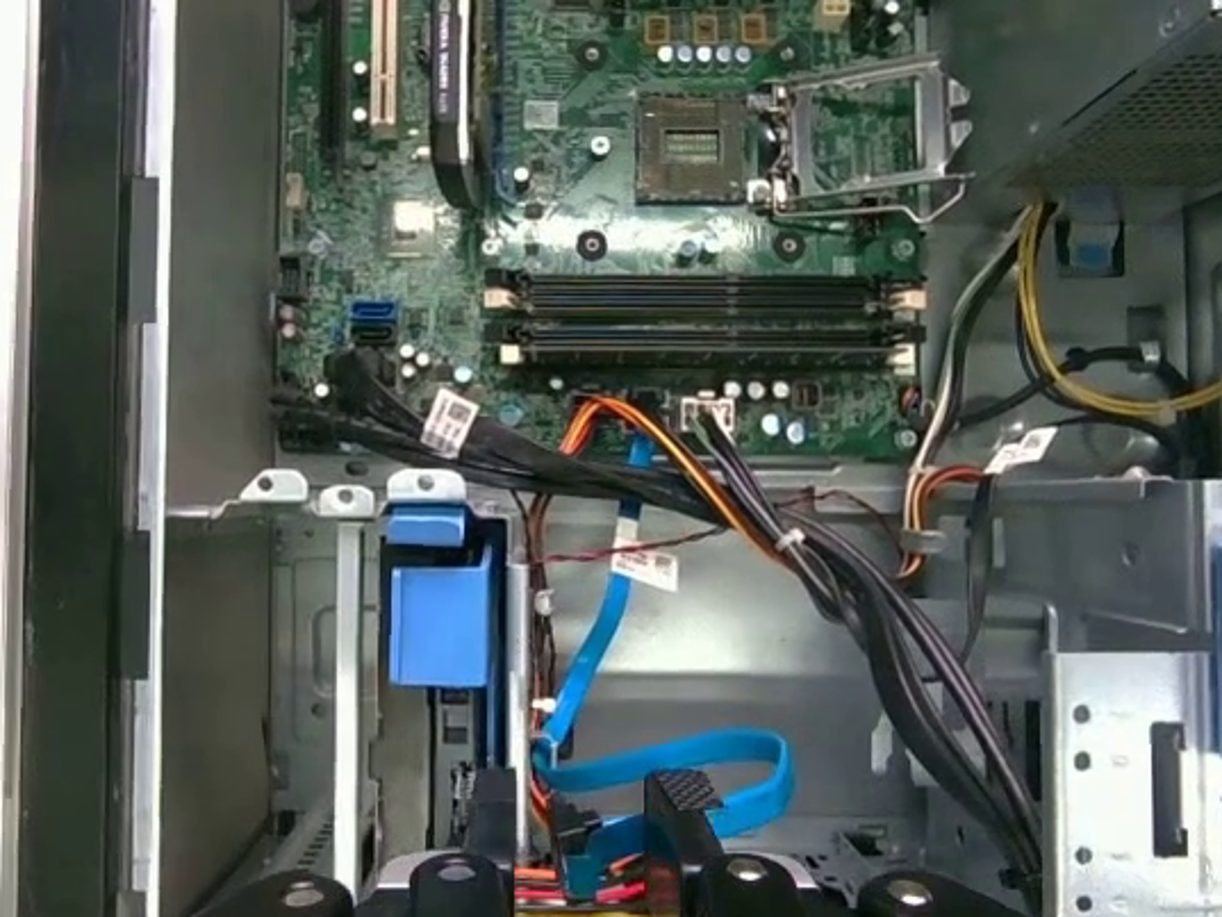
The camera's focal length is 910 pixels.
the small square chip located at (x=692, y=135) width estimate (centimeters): 4
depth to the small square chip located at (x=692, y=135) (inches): 14
